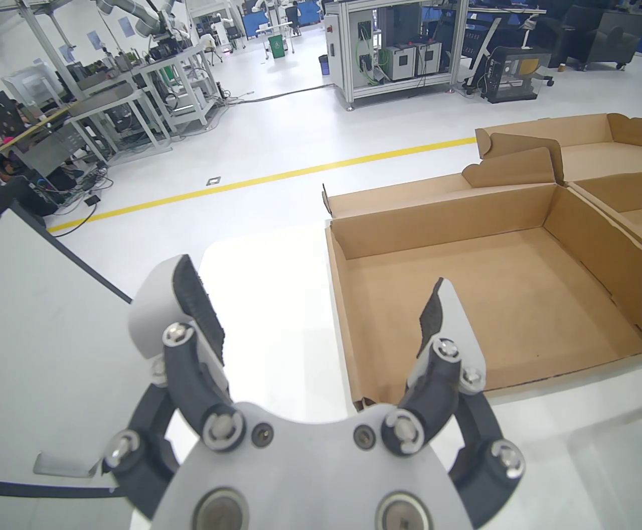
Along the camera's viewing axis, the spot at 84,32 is 142.2 in out.
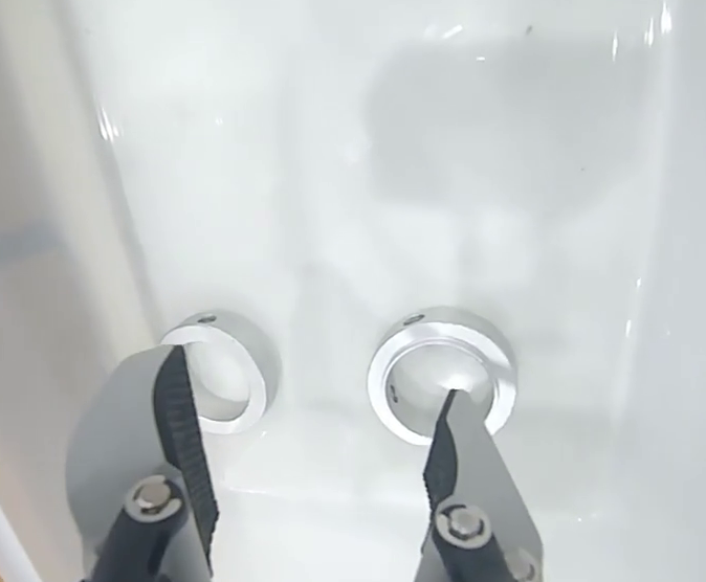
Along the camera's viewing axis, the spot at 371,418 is 7.7 in out.
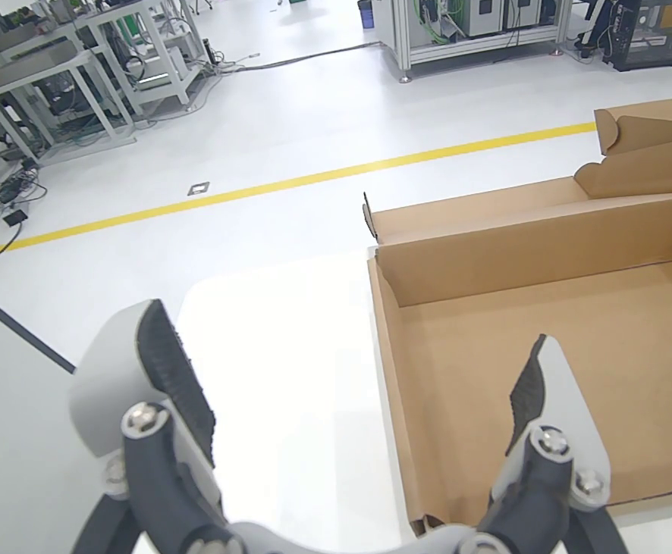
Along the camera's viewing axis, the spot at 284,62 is 148.8 in out.
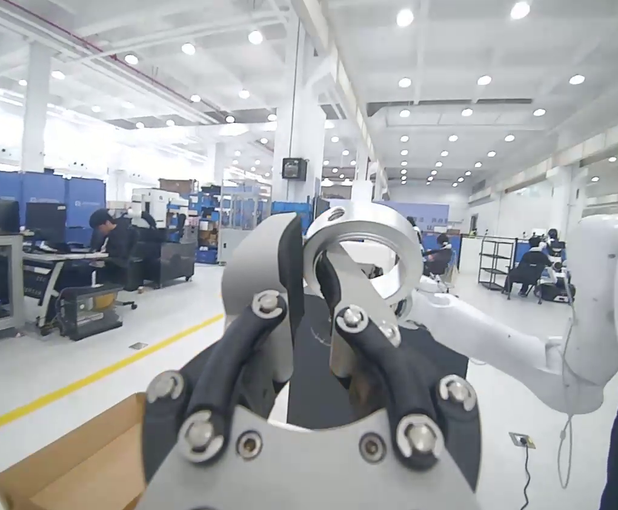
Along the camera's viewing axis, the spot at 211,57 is 196.0 in out.
